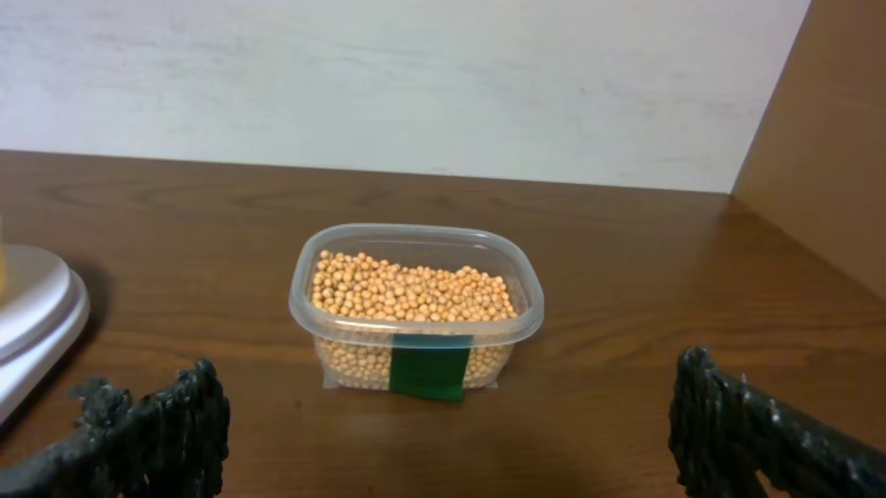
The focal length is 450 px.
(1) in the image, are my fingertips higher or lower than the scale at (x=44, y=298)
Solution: lower
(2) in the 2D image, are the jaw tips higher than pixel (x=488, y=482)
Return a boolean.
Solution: true
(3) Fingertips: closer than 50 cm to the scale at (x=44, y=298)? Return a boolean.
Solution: true
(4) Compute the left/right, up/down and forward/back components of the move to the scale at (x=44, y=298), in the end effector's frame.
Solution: left by 25.8 cm, down by 8.0 cm, forward by 17.6 cm
